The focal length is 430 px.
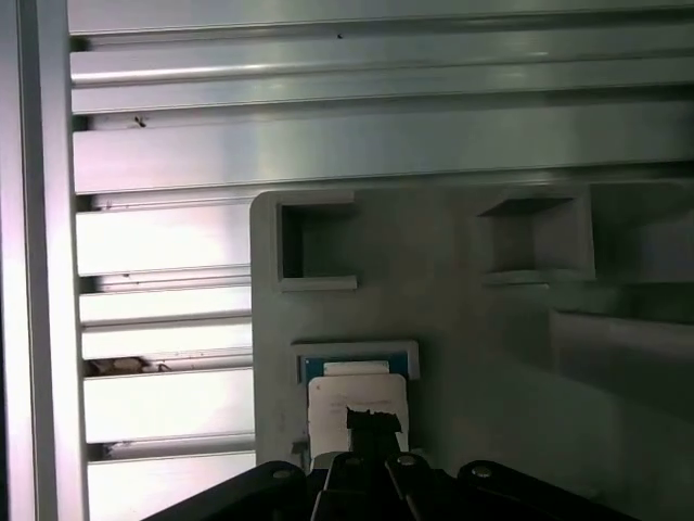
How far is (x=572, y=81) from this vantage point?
0.216 metres

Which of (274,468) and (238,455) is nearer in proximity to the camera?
(274,468)

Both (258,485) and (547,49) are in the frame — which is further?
(547,49)

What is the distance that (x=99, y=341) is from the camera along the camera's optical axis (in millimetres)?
206

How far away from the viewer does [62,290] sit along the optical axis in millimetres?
205

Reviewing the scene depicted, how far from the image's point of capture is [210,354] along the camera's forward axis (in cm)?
20.7

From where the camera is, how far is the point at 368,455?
119mm

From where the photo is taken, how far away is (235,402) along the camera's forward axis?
20.5 cm

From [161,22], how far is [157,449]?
210 millimetres

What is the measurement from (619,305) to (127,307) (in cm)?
23.8

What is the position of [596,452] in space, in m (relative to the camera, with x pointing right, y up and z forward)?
(0.121, -0.089, 0.203)

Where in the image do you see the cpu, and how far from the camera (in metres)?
(358, 391), 0.187 metres

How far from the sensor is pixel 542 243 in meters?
0.196

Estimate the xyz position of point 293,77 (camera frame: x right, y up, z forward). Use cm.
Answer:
(-2.6, 9.4, 21.3)

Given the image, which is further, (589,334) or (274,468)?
(589,334)

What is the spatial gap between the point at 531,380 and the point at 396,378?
0.225 feet

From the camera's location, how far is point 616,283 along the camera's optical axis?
206 millimetres
